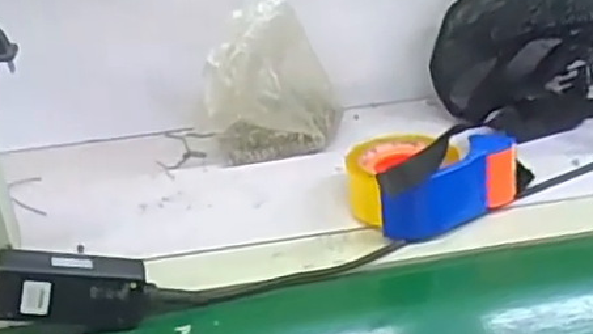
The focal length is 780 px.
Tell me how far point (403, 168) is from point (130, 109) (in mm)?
305

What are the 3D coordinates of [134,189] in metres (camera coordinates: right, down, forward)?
(-0.168, 0.023, 0.798)

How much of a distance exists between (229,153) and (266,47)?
132mm

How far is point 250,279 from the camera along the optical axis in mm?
664

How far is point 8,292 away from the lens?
0.591 metres

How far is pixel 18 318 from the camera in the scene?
1.978 ft

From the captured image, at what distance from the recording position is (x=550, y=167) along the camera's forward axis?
79.5 centimetres

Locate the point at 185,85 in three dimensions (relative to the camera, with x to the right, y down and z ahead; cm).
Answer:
(-11.5, -8.4, 79.8)

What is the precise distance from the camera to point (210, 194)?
78.7 centimetres

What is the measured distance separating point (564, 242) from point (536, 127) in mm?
160

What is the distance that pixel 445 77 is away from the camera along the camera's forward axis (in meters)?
0.889

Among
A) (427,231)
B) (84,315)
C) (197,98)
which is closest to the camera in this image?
(84,315)

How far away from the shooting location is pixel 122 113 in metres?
0.796

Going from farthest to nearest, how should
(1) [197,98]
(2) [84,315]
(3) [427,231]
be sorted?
(1) [197,98], (3) [427,231], (2) [84,315]

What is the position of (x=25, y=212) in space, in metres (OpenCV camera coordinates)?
(-0.266, 0.045, 0.757)

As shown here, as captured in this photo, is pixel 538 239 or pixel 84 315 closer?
pixel 84 315

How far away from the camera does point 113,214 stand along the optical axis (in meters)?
0.762

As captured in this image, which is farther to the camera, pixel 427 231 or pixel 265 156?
pixel 265 156

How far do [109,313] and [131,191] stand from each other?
7.87 inches

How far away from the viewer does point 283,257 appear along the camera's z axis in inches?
26.90

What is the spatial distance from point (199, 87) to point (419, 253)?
10.98 inches

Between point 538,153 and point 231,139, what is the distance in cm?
32.9

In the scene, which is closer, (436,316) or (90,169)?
(436,316)
